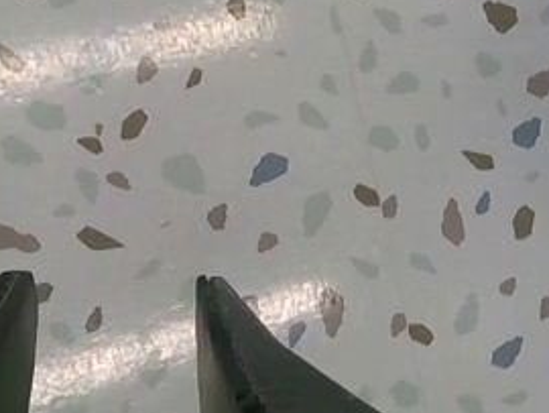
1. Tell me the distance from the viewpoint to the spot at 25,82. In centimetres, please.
Approximately 29.1 cm
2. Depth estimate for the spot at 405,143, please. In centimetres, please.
Approximately 36.5 cm
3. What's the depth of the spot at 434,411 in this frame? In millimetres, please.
Approximately 372 mm
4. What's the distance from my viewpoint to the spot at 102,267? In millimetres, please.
Approximately 306 mm
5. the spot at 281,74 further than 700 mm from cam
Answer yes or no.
No
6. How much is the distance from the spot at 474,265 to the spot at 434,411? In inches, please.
Approximately 2.7 in
